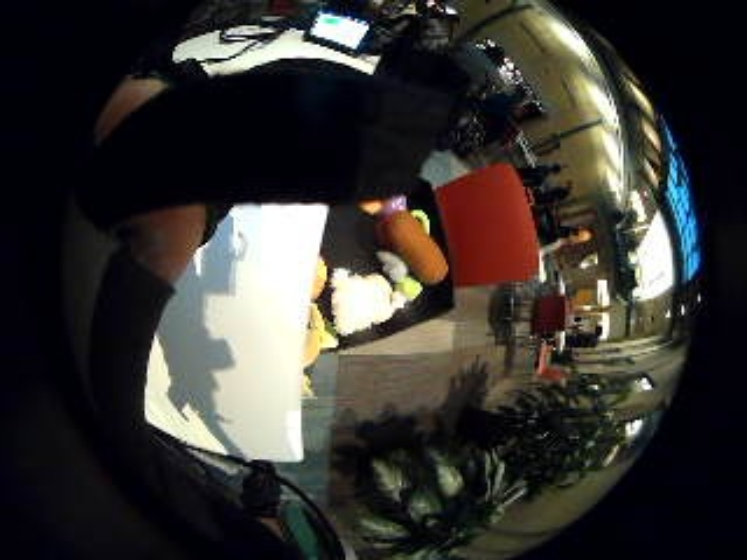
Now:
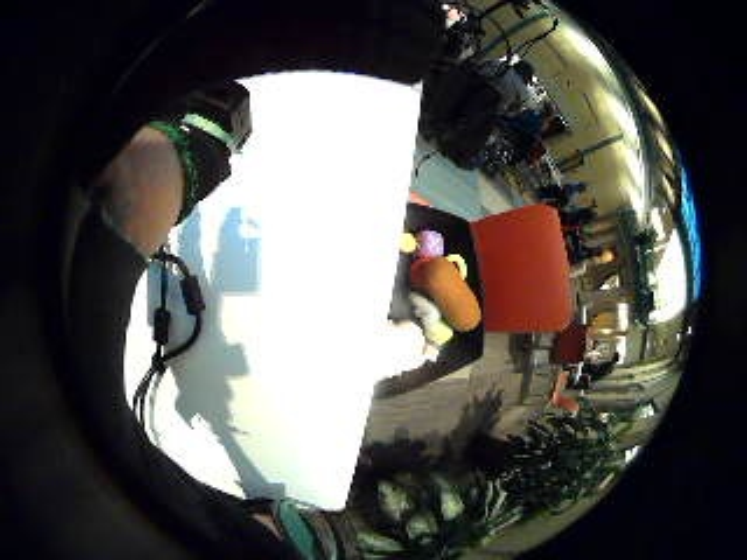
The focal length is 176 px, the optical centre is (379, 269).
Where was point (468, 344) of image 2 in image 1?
[437, 296]
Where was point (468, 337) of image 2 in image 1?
[436, 290]
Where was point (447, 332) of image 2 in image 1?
[415, 287]
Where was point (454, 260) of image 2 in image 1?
[416, 215]
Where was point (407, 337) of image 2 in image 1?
[374, 288]
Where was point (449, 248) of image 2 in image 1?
[412, 206]
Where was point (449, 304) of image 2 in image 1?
[412, 255]
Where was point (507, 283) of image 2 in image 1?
[473, 240]
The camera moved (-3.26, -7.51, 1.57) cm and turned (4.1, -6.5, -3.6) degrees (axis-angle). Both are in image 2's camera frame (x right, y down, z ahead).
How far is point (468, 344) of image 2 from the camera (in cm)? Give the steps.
Match in image 1: (437, 296)
Lens distortion: too large to triangulate
Estimated depth ≈ 43.0 cm
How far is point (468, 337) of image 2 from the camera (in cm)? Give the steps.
Match in image 1: (436, 290)
Lens distortion: too large to triangulate
Estimated depth ≈ 43.4 cm
